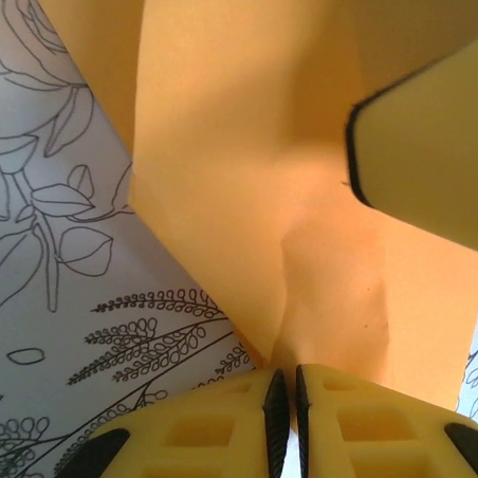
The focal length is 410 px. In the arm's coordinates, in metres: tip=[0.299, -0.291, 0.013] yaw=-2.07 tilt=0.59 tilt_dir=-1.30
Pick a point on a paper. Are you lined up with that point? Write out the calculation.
Paper: at (254, 67)
Where the gripper would land: (285, 381)
Gap right in the picture ≈ -0.007 m
Gap up in the picture ≈ 0.068 m
Picture right, in the arm's axes = (cos(yaw), sin(yaw)) = (cos(-2.07), sin(-2.07)) = (-0.479, -0.878)
Picture up, in the arm's axes = (-sin(yaw), cos(yaw)) = (0.878, -0.479)
Move = gap right × picture right + gap up × picture up = -0.007 × (-0.479, -0.878) + 0.068 × (0.878, -0.479) = (0.063, -0.026) m
New position = tip + move = (0.299, -0.291) + (0.063, -0.026) = (0.362, -0.317) m
Distance to move = √(0.063² + (-0.026)²) = 0.068 m
Lined up (within 0.02 m)? 0.068 ≥ 0.02, so no
